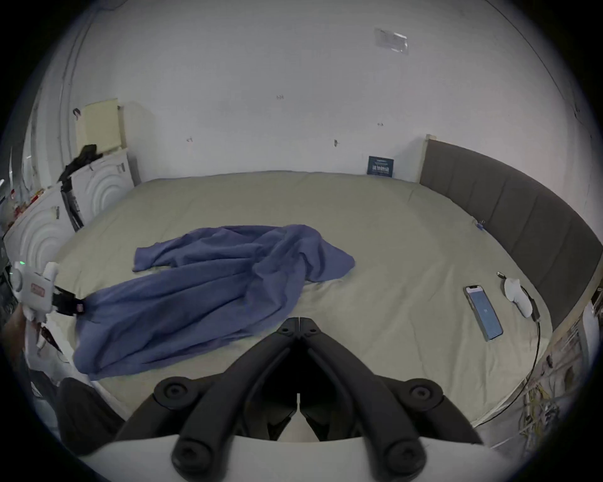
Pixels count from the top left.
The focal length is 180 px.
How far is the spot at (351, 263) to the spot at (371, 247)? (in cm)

9.3

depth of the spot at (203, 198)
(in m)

0.627

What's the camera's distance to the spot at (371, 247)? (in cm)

39.8

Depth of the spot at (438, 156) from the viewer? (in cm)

73.2

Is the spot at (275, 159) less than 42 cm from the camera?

No.

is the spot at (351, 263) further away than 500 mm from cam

No.

